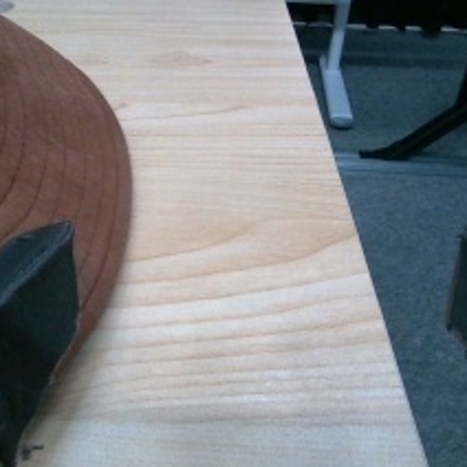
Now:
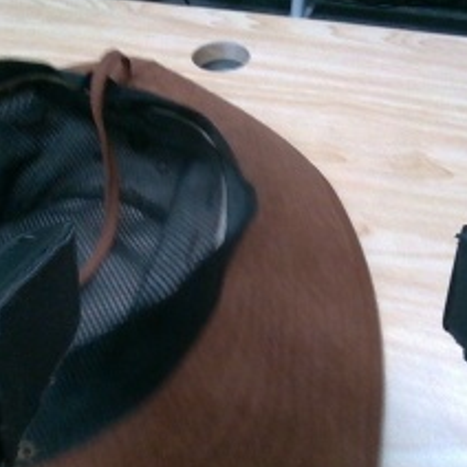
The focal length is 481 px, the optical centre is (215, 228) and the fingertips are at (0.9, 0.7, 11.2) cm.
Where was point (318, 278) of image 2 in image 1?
[57, 132]
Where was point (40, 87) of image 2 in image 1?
out of view
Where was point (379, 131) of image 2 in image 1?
[142, 41]
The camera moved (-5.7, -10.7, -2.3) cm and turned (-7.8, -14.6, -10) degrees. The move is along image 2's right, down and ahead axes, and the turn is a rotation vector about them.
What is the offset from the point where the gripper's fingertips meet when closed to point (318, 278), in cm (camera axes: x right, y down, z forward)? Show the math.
Same point in image 1: (57, 132)
Lens distortion: small
Without the rotation = (57, 132) rotated by (7.8, 14.6, 10) degrees = (205, 52)
Disparity in y = 52 - 278 = -226 px
Pixels from centre = 52 - 228 = -176 px
Depth = (focal length × move down - pixels from centre × move ahead) / disparity = (481 × (-10.7) - (-176) × (-2.3)) / (-226) = (-5146.7 - 404.8) / (-226) = -5551.5 / (-226) = 24.6 cm
Right of the camera = (x - centre x) × depth / focal length = (318 - 215) × 24.6 / 481 = 5.3 cm
Down from the camera = (y - centre y) × depth / focal length = (278 - 228) × 24.6 / 481 = 2.6 cm
From the fingertips = (right, down, depth) - fingertips = (5.3, 2.6, 24.6) - (0.9, 0.7, 11.2) = (4.4, 1.9, 13.4) cm
Between the fingers? no
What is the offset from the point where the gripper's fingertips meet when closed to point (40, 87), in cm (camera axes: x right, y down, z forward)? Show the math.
Same point in image 1: out of view, so can't triangulate
Depth ≈ 25.3 cm
Right of the camera = (x - centre x) × depth / focal length = (40 - 215) × 25.3 / 481 = -9.2 cm
Down from the camera = (y - centre y) × depth / focal length = (87 - 228) × 25.3 / 481 = -7.4 cm
From the fingertips = (right, down, depth) - fingertips = (-9.2, -7.4, 25.3) - (0.9, 0.7, 11.2) = (-10.1, -8.1, 14.1) cm
Between the fingers? no
